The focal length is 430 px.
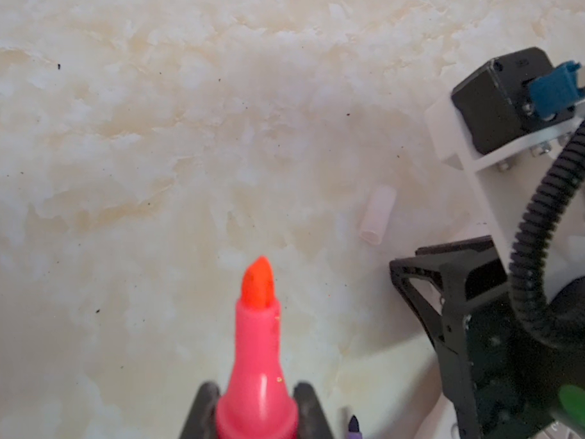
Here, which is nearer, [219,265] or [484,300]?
[484,300]

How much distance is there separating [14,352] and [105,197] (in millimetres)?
83

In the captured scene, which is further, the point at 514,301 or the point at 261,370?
the point at 514,301

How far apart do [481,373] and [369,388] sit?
0.090 metres

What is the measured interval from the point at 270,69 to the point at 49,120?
15.2 centimetres

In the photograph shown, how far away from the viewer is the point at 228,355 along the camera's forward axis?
24.0 centimetres

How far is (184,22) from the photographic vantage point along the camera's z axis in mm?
292

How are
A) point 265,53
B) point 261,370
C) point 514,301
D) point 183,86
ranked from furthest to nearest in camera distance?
point 265,53 > point 183,86 > point 514,301 > point 261,370

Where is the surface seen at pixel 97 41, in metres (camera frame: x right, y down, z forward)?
(-0.130, -0.111, 0.265)

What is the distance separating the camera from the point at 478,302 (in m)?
0.183

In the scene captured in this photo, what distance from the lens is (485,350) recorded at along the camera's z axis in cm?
18.5

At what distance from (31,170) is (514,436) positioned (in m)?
0.263

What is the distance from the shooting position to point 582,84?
159mm

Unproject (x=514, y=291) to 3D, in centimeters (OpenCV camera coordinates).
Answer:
(7.4, 2.1, 15.7)

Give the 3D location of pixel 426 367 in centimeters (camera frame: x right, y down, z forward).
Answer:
(7.8, 8.1, 28.1)

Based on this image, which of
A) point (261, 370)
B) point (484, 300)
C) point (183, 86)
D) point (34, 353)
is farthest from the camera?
point (183, 86)

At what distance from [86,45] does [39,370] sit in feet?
0.600

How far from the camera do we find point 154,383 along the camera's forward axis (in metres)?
0.224

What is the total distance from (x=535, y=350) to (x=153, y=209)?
0.636ft

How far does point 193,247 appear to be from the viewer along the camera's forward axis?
0.819 ft

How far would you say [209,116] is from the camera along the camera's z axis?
0.278 metres

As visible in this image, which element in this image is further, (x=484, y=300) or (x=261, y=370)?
(x=484, y=300)

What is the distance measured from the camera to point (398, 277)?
27.8 cm
